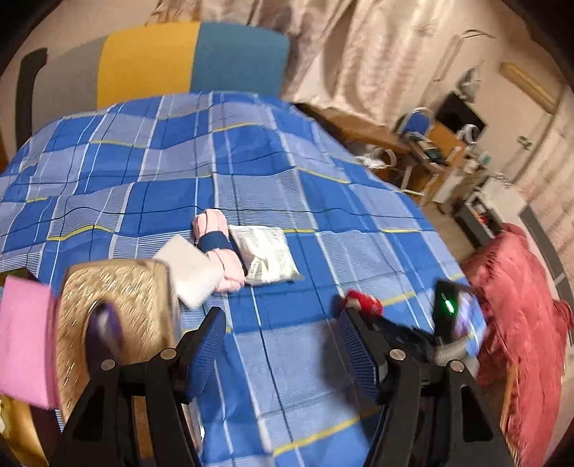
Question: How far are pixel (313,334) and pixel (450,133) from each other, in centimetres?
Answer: Close to 216.1 cm.

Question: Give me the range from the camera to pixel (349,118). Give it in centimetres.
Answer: 93.5 cm or so.

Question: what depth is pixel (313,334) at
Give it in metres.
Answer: Around 0.277 m.

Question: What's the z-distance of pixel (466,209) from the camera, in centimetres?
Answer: That's 180.4 cm.

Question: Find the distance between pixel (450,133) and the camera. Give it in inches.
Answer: That's 52.7 in.

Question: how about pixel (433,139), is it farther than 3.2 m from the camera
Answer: nope

